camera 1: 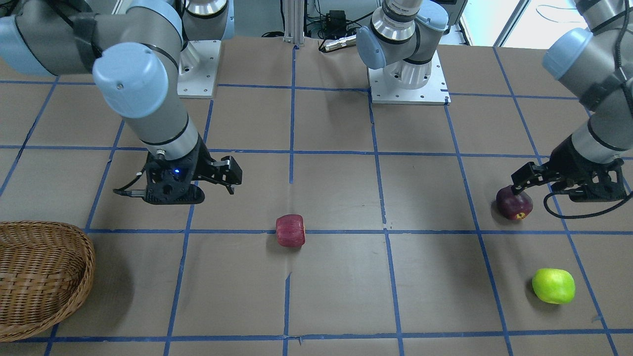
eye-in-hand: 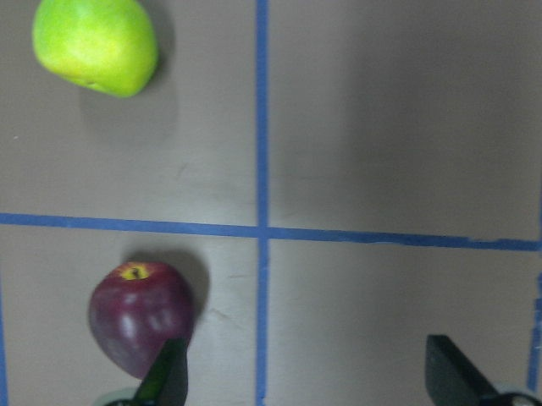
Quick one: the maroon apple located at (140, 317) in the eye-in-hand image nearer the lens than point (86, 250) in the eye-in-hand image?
Yes
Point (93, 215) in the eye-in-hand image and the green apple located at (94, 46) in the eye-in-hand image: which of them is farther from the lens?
Point (93, 215) in the eye-in-hand image
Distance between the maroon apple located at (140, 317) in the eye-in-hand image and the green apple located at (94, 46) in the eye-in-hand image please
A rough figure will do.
Roughly 7 inches
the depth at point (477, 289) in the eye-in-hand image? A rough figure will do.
Roughly 13 inches
